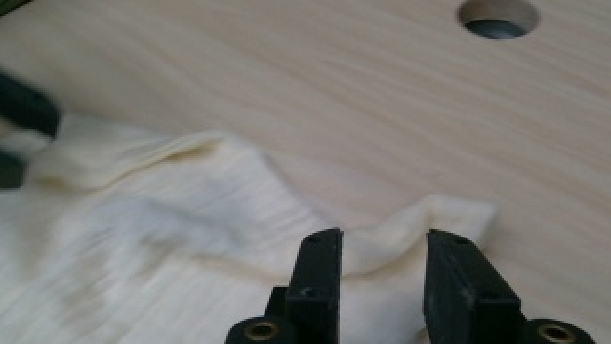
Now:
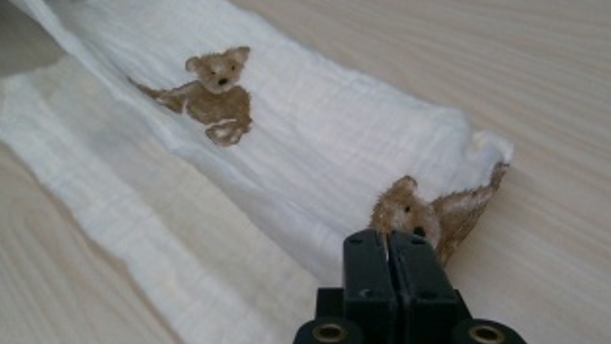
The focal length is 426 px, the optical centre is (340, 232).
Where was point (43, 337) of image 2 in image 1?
out of view
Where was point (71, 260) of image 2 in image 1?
out of view
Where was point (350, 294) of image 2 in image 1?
on the gripper
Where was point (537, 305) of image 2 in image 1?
out of view
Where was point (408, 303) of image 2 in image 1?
on the gripper
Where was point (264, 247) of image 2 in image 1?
out of view
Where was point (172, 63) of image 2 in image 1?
out of view
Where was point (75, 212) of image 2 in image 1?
out of view
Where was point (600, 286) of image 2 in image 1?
out of view
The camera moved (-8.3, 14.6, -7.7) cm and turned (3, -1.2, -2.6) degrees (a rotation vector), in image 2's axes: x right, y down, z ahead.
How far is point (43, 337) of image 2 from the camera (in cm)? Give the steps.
Match in image 1: out of view, so can't triangulate
Depth by eye ≈ 16.5 cm
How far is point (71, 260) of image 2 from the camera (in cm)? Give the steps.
Match in image 1: out of view, so can't triangulate
Depth by eye ≈ 18.5 cm
